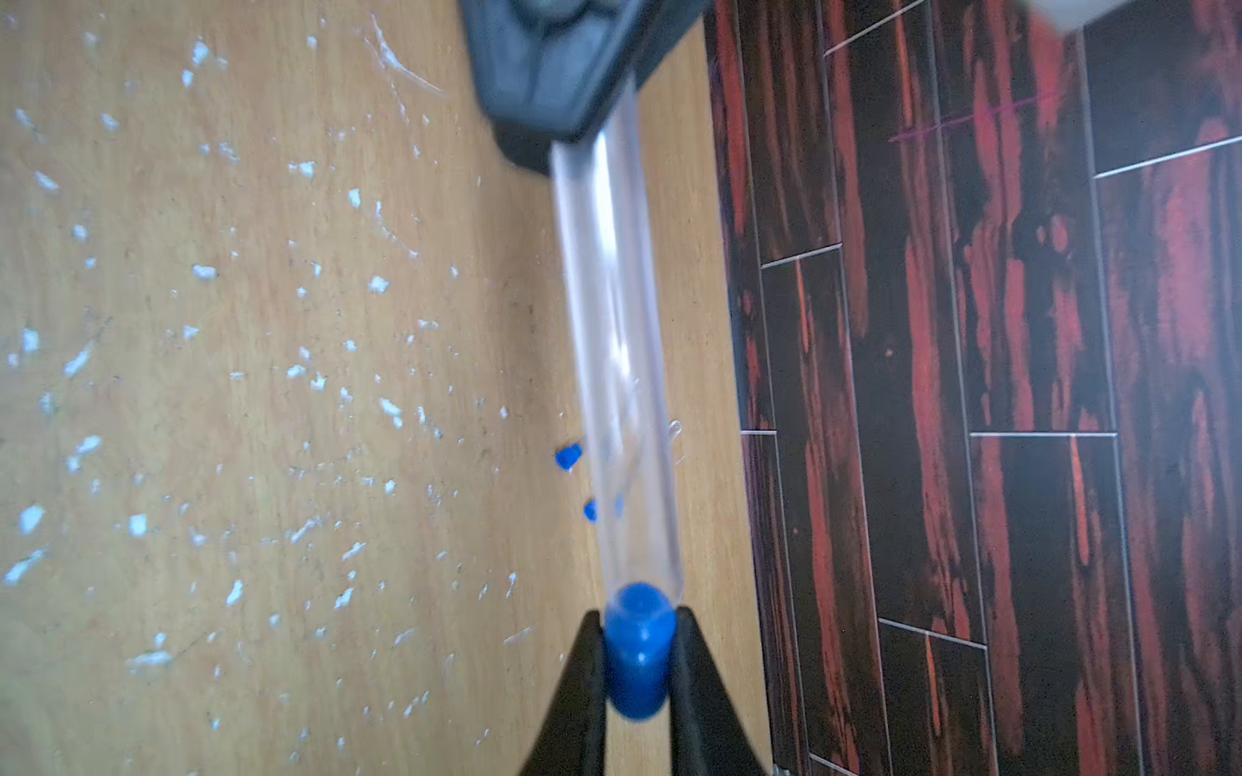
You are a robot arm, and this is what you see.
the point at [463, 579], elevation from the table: 0.00 m
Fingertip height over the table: 0.23 m
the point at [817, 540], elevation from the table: 0.09 m
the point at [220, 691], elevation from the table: 0.00 m
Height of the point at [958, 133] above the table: 0.28 m
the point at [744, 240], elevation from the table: 0.03 m
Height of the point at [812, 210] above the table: 0.13 m
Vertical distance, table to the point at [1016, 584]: 0.29 m
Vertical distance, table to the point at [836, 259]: 0.15 m
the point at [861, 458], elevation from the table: 0.15 m
